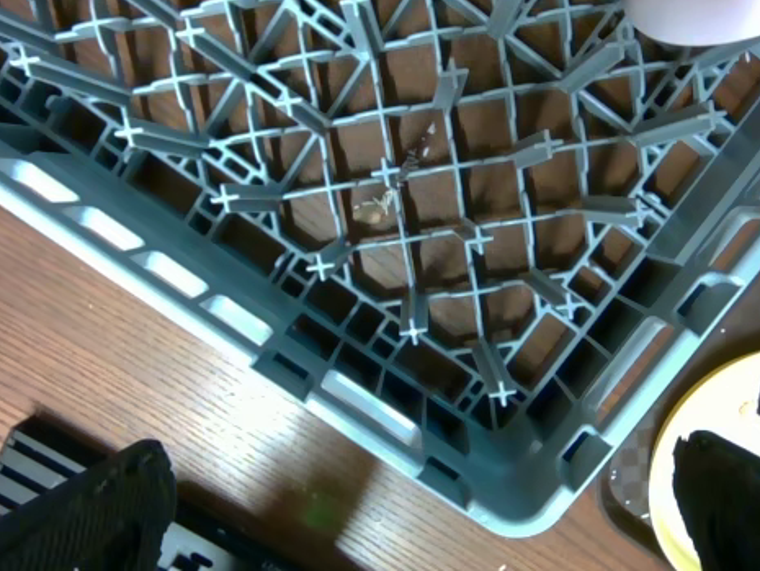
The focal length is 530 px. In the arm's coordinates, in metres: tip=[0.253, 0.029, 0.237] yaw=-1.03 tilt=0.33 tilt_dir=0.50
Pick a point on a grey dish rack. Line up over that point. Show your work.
Grey dish rack: at (28, 121)
Going straight down, the gripper lands at: (408, 282)
Offset right in the picture ≈ -0.225 m
Offset up in the picture ≈ 0.095 m
Picture right, in the arm's axes = (cos(yaw), sin(yaw)) = (cos(-1.03), sin(-1.03)) = (0.515, -0.857)
Picture up, in the arm's axes = (-sin(yaw), cos(yaw)) = (0.857, 0.515)
Move = offset right × picture right + offset up × picture up = -0.225 × (0.515, -0.857) + 0.095 × (0.857, 0.515) = (-0.034, 0.242) m
Target = tip + move = (0.253, 0.029) + (-0.034, 0.242) = (0.219, 0.271) m
Distance to move = √((-0.034)² + 0.242²) = 0.244 m
Lined up before the move (within 0.02 m)? 0.244 ≥ 0.02, so no
